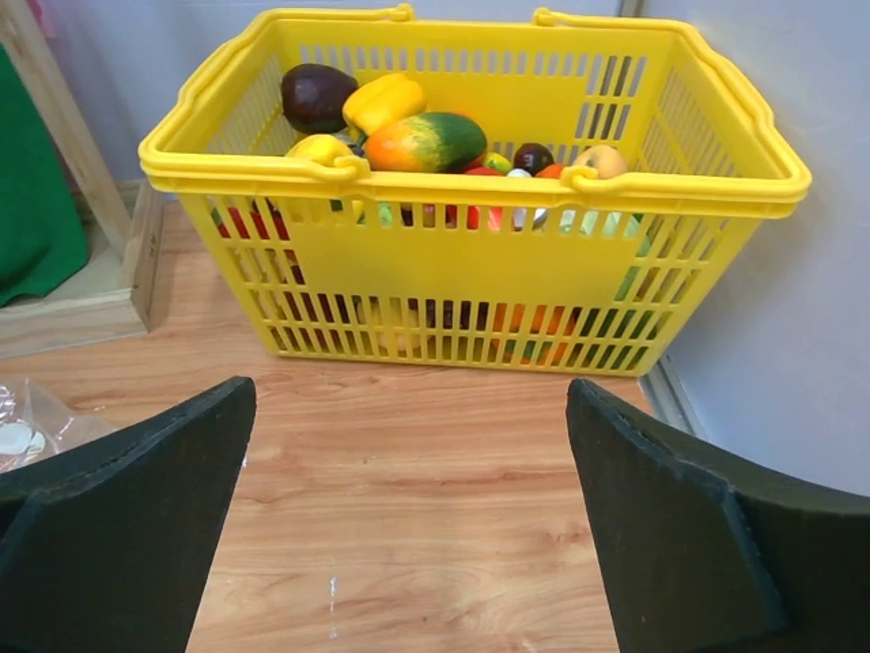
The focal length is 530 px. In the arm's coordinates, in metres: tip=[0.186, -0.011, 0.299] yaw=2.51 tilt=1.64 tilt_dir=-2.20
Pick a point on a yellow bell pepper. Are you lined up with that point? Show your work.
Yellow bell pepper: pixel (390, 98)
Spot straight below the gripper: (415, 651)
Gap right in the picture ~ -0.032 m
Gap up in the picture ~ 0.435 m
Picture right, in the arm's axes = (cos(yaw), sin(yaw)) = (cos(2.51), sin(2.51)) = (-0.807, 0.590)
Picture up, in the arm's axes = (-sin(yaw), cos(yaw)) = (-0.590, -0.807)
Move = gap right * picture right + gap up * picture up = -0.032 * (-0.807, 0.590) + 0.435 * (-0.590, -0.807) = (-0.231, -0.370) m
New position = tip + move = (0.186, -0.011) + (-0.231, -0.370) = (-0.045, -0.381) m
Length of the move = sqrt((-0.231)**2 + (-0.370)**2) = 0.436 m
Lined up (within 0.02 m)? 0.436 >= 0.02, so no
